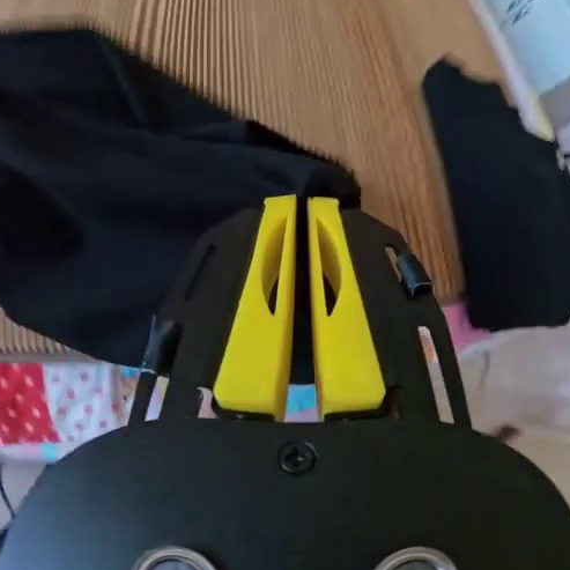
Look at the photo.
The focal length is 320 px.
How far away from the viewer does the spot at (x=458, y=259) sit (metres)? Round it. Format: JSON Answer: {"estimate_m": 0.32}
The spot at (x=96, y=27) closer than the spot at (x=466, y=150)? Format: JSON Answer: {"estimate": true}
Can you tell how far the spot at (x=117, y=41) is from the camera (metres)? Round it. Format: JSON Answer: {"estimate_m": 0.25}
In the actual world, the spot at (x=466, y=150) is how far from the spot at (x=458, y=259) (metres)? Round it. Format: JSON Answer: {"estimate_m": 0.13}
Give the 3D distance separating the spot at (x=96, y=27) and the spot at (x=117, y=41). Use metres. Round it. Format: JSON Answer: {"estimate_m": 0.03}
